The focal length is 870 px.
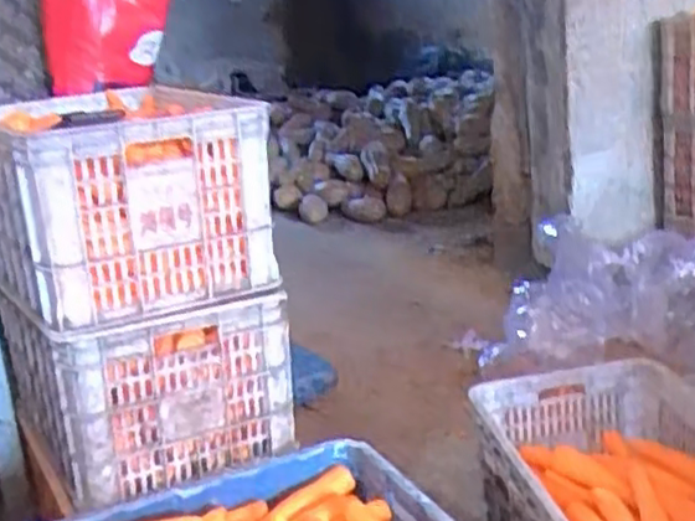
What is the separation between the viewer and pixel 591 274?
2.050m

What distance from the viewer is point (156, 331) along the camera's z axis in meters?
1.255

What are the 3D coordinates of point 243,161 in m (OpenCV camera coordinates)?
(-0.153, -0.146, 1.296)

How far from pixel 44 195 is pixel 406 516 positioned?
0.670 meters

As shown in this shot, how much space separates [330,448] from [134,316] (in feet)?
1.202

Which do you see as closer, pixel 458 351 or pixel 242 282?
pixel 242 282

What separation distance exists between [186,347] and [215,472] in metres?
0.205

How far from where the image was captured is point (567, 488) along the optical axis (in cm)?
139.5

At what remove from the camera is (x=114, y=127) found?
1205 millimetres

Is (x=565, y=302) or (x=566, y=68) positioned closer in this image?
(x=565, y=302)

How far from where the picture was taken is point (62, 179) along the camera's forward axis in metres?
1.180

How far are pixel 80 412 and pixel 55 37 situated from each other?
34.19 inches

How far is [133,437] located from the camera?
1.255 m

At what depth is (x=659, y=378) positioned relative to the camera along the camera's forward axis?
1.537m

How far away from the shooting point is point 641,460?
1431 millimetres

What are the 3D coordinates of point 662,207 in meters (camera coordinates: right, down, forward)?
(0.946, -0.159, 2.601)

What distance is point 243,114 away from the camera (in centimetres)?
131.1

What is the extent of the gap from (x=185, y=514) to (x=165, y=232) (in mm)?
398

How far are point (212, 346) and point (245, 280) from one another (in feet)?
0.357

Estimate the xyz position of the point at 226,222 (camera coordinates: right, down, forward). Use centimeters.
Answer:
(-17.9, -5.6, 129.5)

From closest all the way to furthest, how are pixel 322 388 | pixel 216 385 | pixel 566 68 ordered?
1. pixel 216 385
2. pixel 322 388
3. pixel 566 68

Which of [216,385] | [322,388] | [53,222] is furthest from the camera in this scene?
[322,388]

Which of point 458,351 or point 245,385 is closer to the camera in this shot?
point 245,385
